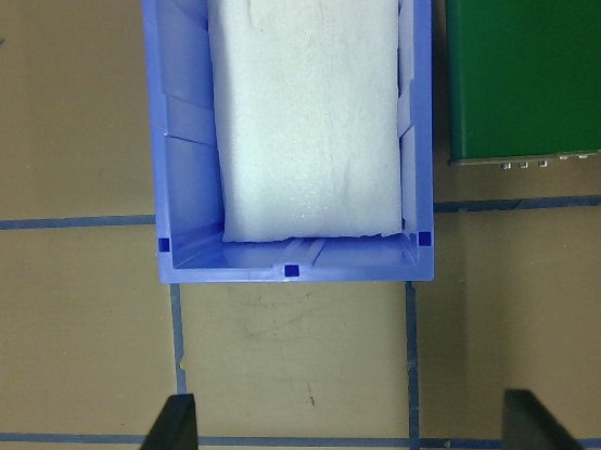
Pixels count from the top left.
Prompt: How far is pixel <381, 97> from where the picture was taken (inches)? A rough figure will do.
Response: I'd estimate 17 inches.

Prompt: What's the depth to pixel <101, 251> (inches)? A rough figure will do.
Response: Pixel <101, 251> sits about 21 inches away.

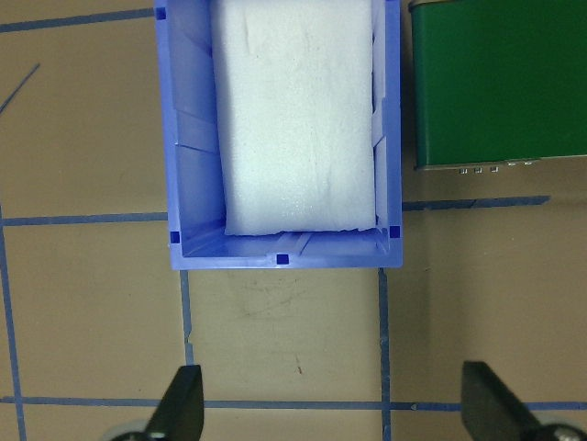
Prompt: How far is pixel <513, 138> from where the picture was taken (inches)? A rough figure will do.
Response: I'd estimate 16 inches.

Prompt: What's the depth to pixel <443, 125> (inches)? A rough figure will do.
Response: Pixel <443, 125> sits about 16 inches away.

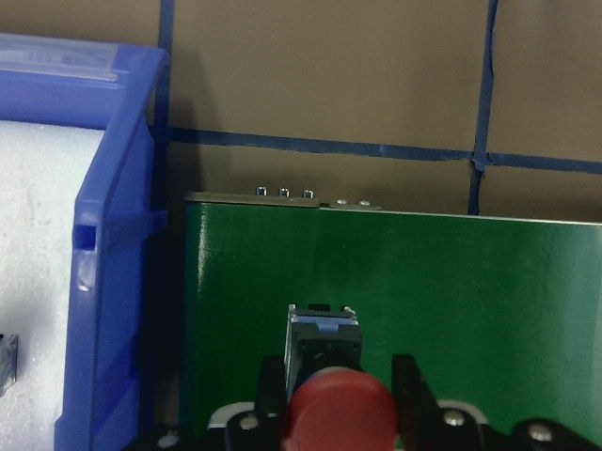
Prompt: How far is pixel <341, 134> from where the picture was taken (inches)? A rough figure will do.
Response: I'd estimate 13 inches.

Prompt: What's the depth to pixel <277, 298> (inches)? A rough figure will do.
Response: Pixel <277, 298> sits about 10 inches away.

